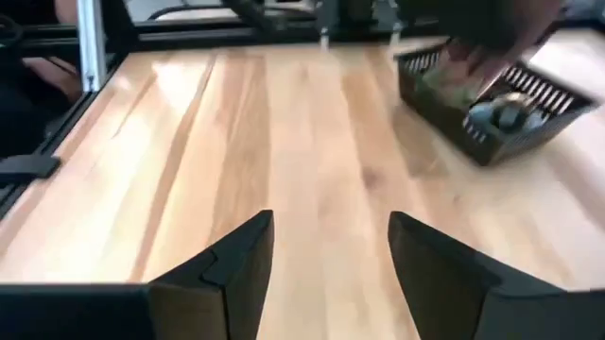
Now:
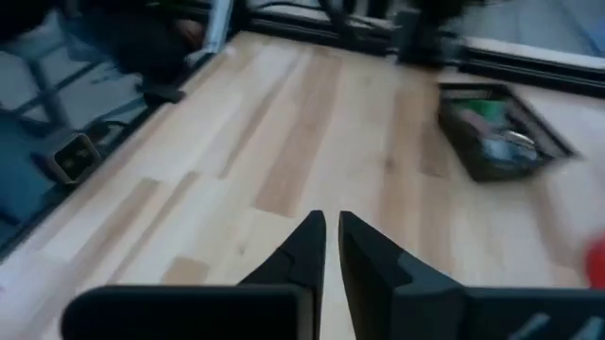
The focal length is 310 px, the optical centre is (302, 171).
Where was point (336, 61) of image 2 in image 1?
[258, 62]
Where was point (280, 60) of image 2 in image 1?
[188, 77]
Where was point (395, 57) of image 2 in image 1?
[326, 39]
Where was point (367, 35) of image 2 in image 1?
[287, 22]
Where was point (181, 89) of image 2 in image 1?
[55, 153]
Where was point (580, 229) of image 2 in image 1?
out of view
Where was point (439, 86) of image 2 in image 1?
[393, 60]
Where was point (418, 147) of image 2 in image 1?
[394, 142]
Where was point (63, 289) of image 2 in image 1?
out of view
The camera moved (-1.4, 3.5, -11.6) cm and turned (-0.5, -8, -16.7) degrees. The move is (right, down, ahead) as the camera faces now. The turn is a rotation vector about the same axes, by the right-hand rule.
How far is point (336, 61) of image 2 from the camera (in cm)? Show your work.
Same point in image 1: (258, 62)
Lens distortion: small
Without the rotation = (258, 62) rotated by (0.5, 8, 16.7) degrees = (334, 58)
Parallax in y = 58 - 61 = -3 px, too small to triangulate
Depth by eye ≈ 56.1 cm
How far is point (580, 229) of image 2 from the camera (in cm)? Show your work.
Same point in image 1: out of view, so can't triangulate
Depth by eye ≈ 34.1 cm
